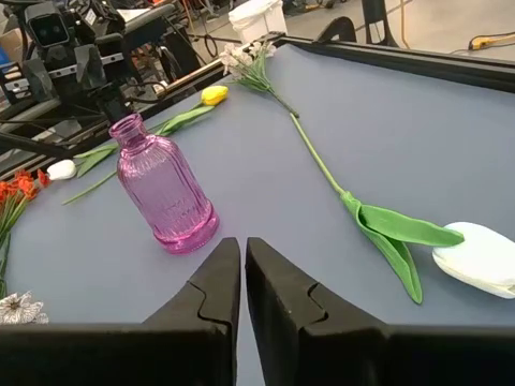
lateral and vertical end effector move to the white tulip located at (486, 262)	Right by 13.6 cm, down by 4.2 cm
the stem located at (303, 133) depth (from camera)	40.7 cm
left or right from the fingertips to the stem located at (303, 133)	Right
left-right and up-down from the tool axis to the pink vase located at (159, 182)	Left by 5.4 cm, down by 3.7 cm
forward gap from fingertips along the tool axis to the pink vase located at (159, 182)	18.0 cm
